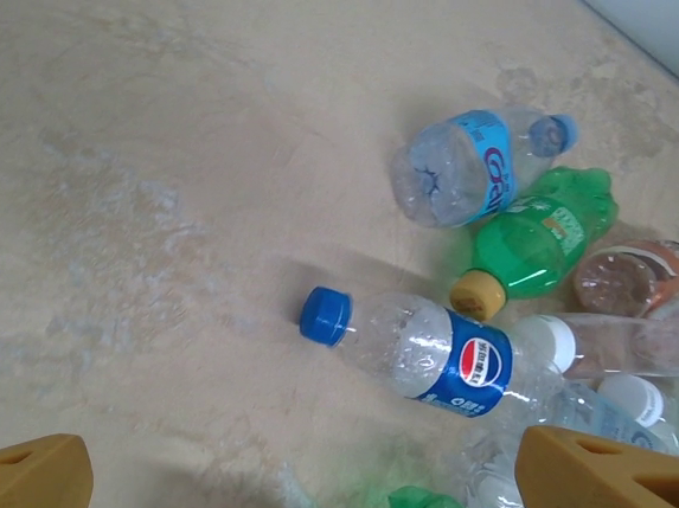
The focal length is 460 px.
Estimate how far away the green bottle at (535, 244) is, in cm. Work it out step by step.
Actual span ≈ 5.7 cm
Opposite edges: (503, 212), (566, 275)
Span in pixels = √((566 − 503)² + (275 − 212)²) = 89 px
Distance from the camera = focal length × actual span ÷ span in pixels = 460 × 5.7 ÷ 89 = 29.5 cm
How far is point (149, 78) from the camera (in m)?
0.253
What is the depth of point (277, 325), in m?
0.263
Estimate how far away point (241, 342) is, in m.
0.252
